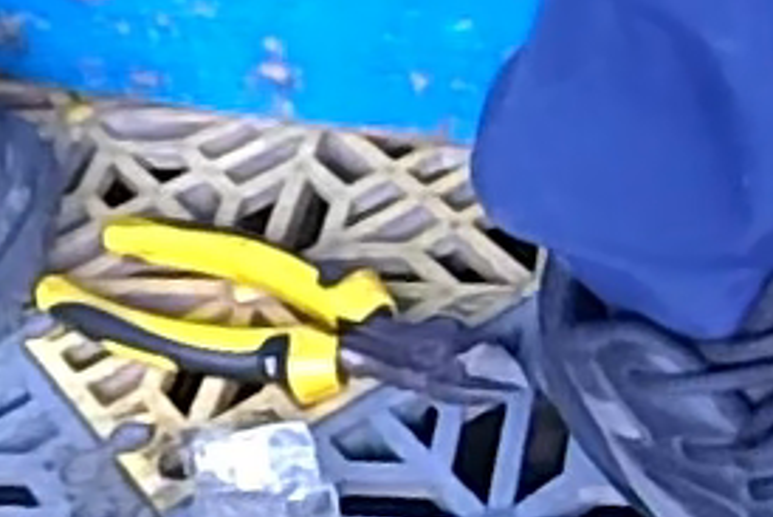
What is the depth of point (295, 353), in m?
0.459
